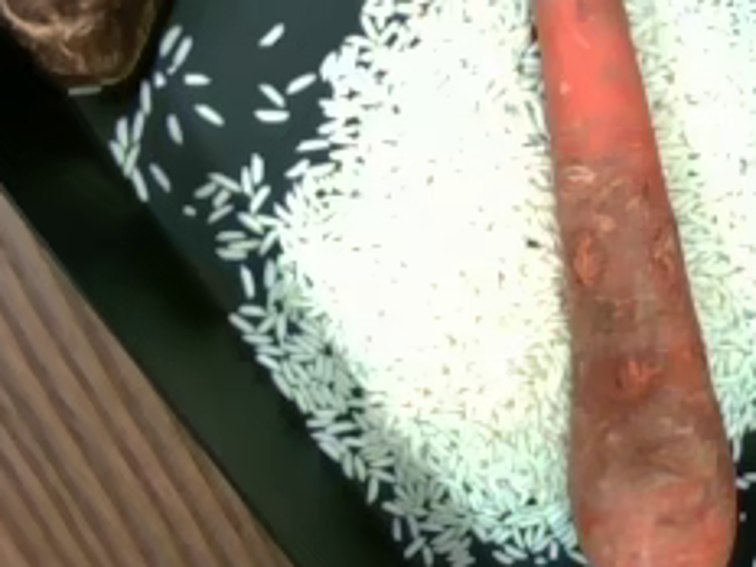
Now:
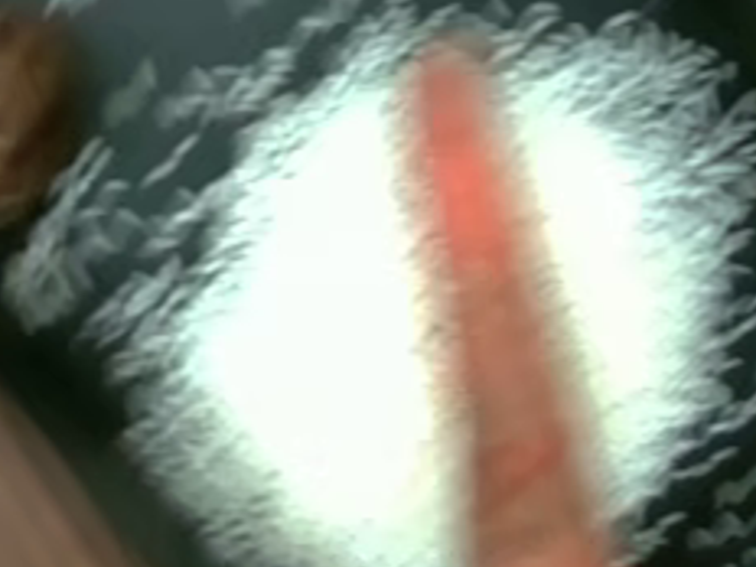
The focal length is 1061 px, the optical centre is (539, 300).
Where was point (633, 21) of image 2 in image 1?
out of view
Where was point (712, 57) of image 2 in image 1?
out of view
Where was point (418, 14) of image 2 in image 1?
out of view
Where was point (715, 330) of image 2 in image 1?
out of view
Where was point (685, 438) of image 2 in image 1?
out of view
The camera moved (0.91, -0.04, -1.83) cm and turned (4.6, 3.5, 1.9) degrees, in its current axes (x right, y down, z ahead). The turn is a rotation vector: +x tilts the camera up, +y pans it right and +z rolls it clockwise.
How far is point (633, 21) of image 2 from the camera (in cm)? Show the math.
Same point in image 1: out of view, so can't triangulate
Depth ≈ 25.9 cm
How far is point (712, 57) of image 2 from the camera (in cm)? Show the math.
Same point in image 1: out of view, so can't triangulate
Depth ≈ 26.4 cm
